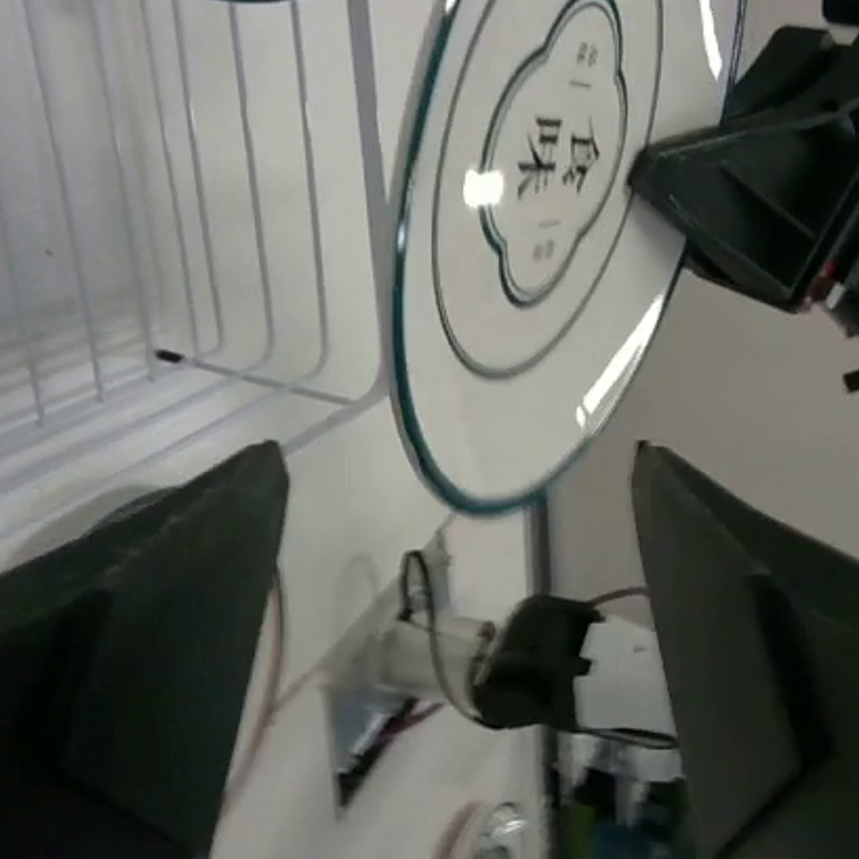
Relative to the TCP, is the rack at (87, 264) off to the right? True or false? false
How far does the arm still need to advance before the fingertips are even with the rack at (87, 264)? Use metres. 0.188 m along the approach axis.
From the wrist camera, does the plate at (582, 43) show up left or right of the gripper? My answer: right.
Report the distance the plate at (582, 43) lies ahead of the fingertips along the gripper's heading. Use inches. 3.8 in in the pointing direction.
